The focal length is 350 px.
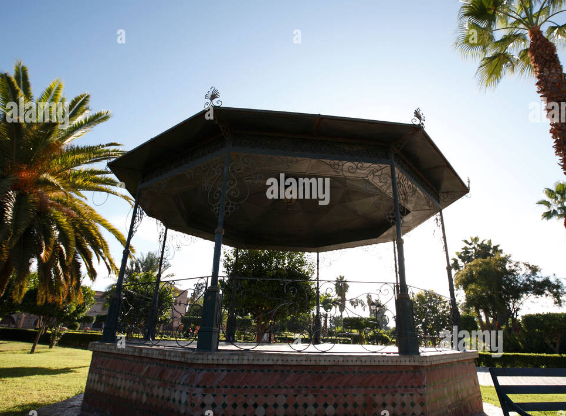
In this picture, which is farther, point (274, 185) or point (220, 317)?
point (274, 185)

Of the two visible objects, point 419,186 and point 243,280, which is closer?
point 419,186

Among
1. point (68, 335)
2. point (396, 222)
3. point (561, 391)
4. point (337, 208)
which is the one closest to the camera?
point (561, 391)

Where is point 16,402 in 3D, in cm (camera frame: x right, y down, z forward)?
(-631, 463, 844)

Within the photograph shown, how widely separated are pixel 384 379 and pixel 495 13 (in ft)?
39.3

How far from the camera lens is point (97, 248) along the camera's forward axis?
1351 centimetres

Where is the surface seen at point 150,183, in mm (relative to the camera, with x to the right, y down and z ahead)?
(-3105, -566, 8360)

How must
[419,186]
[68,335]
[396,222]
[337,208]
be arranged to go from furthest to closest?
1. [68,335]
2. [337,208]
3. [419,186]
4. [396,222]

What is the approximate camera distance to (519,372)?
437cm

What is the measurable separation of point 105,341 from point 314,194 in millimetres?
5957

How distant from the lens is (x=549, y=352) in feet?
82.0

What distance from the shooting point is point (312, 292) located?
36.7 ft

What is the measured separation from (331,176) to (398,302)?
337cm

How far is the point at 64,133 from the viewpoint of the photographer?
495 inches

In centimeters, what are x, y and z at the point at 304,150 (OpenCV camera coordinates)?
(45, -115, 705)

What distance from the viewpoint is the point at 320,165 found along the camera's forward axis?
298 inches

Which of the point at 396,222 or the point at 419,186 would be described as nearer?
the point at 396,222

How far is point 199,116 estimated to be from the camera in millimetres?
6626

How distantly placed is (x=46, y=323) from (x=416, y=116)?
29.9 meters

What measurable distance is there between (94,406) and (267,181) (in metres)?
6.07

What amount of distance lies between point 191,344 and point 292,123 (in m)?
4.58

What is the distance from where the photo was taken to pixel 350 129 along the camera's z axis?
6.78 metres

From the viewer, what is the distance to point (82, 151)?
12.6 m
